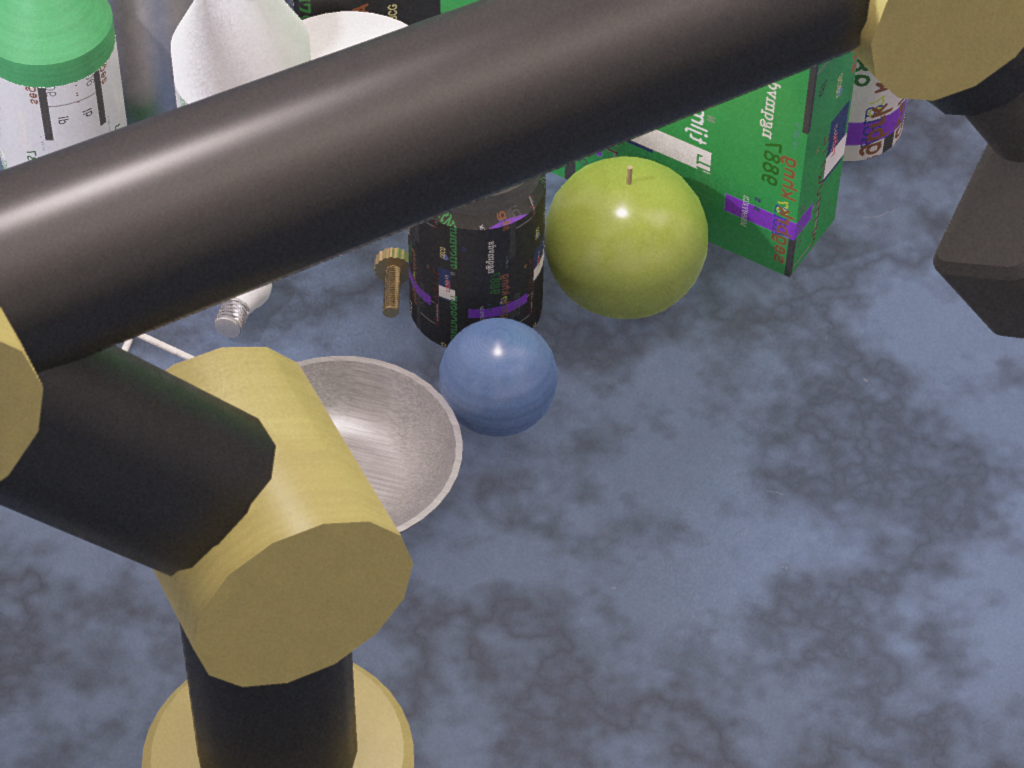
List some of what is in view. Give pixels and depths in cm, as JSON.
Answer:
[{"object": "ball", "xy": [498, 377], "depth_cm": 120.3}]

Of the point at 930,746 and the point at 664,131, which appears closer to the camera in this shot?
the point at 930,746

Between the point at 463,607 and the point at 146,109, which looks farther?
the point at 146,109

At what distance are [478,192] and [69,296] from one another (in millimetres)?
157

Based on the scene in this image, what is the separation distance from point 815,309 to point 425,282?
0.195m

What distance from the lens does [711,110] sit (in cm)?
126.6

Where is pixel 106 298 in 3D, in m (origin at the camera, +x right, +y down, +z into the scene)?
(-0.126, -0.026, 0.829)

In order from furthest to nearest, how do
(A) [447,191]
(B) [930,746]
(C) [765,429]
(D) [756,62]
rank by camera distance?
(C) [765,429] > (B) [930,746] > (D) [756,62] > (A) [447,191]

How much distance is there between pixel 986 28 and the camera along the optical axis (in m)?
1.004

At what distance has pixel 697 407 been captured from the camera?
1.256m

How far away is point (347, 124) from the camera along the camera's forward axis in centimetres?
86.8

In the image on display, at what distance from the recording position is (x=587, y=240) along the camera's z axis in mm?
1245

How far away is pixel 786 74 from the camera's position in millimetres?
975

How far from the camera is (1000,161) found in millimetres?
1092

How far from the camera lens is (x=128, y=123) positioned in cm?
137.3

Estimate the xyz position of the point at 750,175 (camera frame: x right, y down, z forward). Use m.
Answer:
(0.114, -0.100, 1.280)

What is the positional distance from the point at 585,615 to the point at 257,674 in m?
0.248

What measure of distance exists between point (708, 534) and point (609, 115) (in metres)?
0.330
